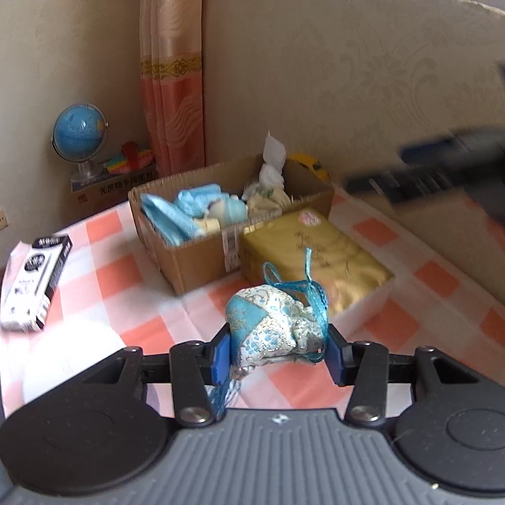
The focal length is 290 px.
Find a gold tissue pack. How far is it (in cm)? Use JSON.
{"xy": [355, 282], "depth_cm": 24.7}
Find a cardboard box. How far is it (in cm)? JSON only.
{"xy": [195, 263], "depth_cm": 27.9}
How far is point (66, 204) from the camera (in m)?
0.974
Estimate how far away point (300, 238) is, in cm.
28.5
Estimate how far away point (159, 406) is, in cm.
20.5
